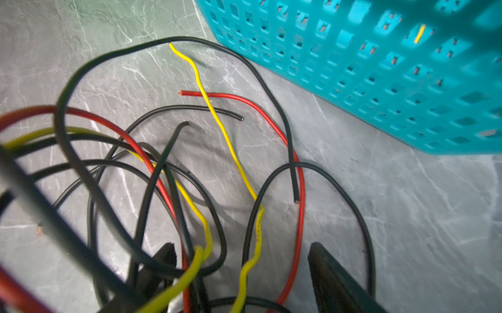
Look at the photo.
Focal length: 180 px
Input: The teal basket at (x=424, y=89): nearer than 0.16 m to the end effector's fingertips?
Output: Yep
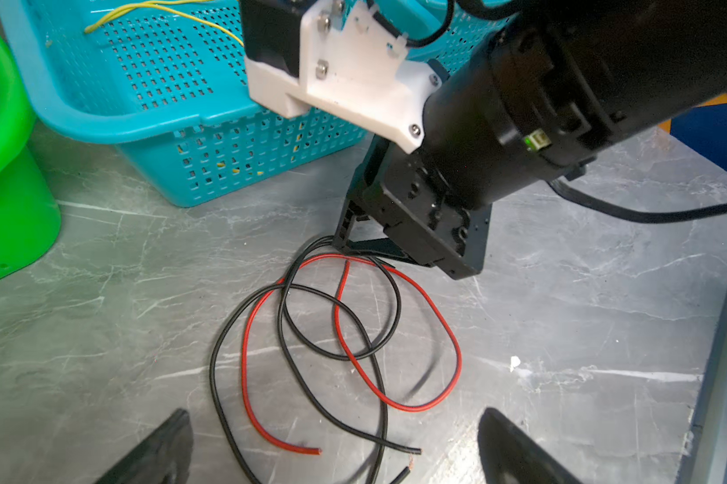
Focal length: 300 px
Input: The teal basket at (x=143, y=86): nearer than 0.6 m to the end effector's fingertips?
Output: Yep
